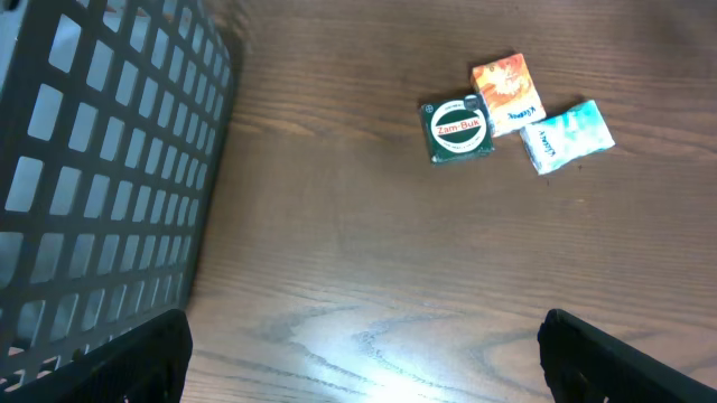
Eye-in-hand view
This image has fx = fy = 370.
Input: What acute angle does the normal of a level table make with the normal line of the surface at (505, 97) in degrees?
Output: about 7°
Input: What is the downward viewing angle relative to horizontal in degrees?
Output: about 82°
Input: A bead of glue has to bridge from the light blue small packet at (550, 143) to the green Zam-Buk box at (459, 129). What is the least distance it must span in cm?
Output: about 2.8 centimetres
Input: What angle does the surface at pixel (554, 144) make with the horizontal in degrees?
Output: about 9°
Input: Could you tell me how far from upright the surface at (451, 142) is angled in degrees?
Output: about 88°
